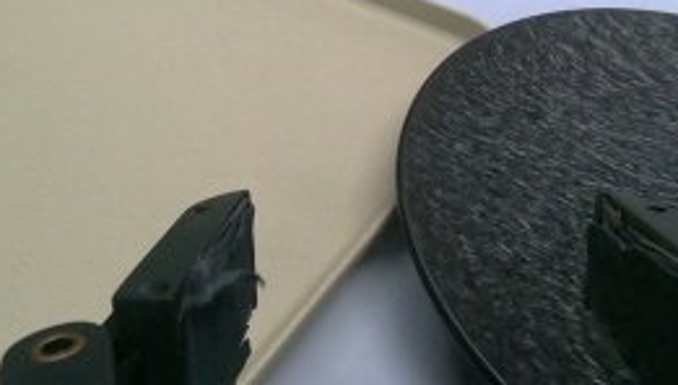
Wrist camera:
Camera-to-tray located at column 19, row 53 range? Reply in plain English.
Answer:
The depth is 10.1 inches.
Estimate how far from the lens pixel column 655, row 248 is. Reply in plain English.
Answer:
Close to 3.2 inches.
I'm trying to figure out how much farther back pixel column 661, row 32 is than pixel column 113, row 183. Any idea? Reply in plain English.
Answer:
About 1.4 inches.
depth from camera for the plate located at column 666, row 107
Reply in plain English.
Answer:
I'd estimate 8.6 inches.
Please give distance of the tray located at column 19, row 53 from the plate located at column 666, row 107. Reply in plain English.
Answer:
Around 10.8 inches.
